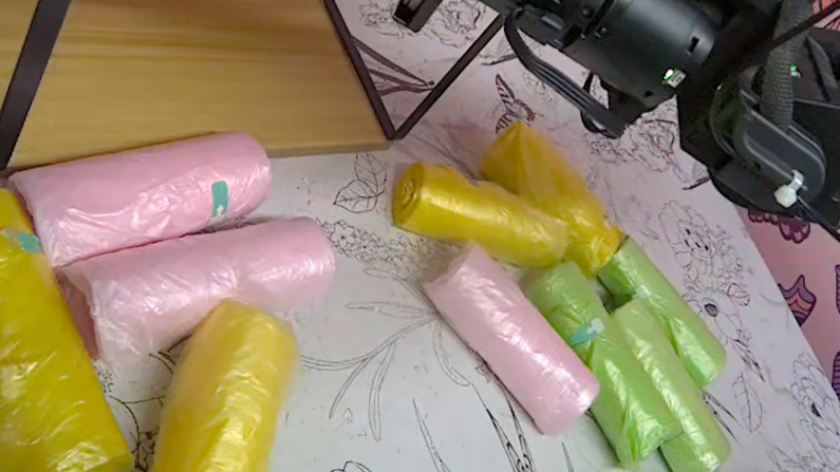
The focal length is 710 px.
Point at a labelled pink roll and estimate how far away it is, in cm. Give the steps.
Pixel: (484, 305)
Opposite edges: (450, 266), (581, 417)
Size in the image = √((581 − 450)² + (417 − 266)²) = 200 px
True size ≈ 13.5 cm
Distance from the camera = focal length × true size / size in the image = 710 × 13.5 / 200 = 47.9 cm
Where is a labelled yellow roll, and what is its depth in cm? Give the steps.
Pixel: (448, 209)
Opposite edges: (395, 188), (568, 244)
Size in the image = √((568 − 395)² + (244 − 188)²) = 182 px
True size ≈ 14.9 cm
Distance from the camera = focal length × true size / size in the image = 710 × 14.9 / 182 = 58.1 cm
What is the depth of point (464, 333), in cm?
51.0
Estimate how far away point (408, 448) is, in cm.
44.7
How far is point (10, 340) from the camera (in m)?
0.305
